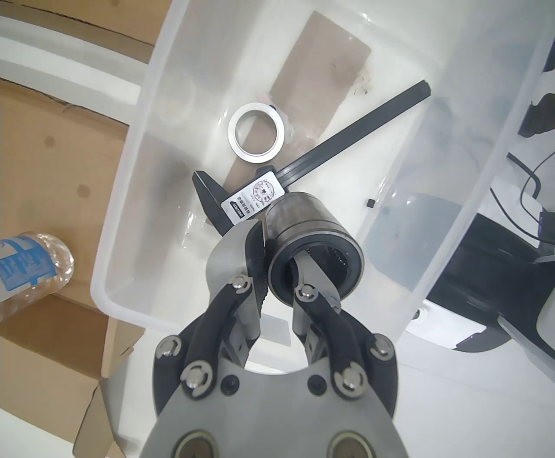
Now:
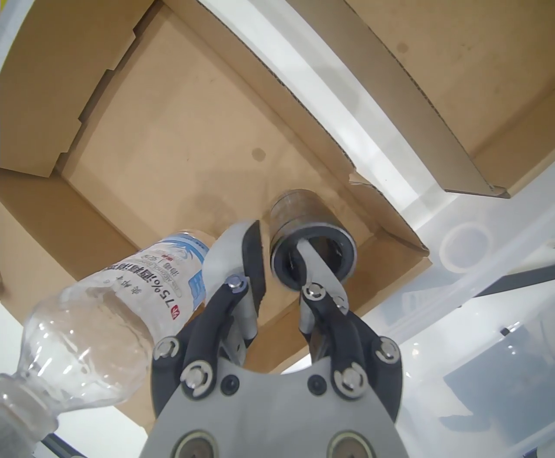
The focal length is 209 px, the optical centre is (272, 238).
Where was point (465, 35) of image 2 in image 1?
out of view
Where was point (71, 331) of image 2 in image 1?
out of view
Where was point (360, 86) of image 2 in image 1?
[97, 45]
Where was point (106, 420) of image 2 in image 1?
out of view
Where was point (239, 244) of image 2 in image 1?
moved
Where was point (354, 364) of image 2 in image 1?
on the gripper
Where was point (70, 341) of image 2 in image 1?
out of view
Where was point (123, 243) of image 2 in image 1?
out of view
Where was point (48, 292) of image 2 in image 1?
out of view
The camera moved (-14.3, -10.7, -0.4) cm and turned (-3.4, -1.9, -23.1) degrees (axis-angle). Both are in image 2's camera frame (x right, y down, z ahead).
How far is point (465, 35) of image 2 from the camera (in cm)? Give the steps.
Same point in image 1: out of view, so can't triangulate
Depth ≈ 14.2 cm
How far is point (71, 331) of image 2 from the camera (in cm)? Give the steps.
Same point in image 1: out of view, so can't triangulate
Depth ≈ 8.3 cm
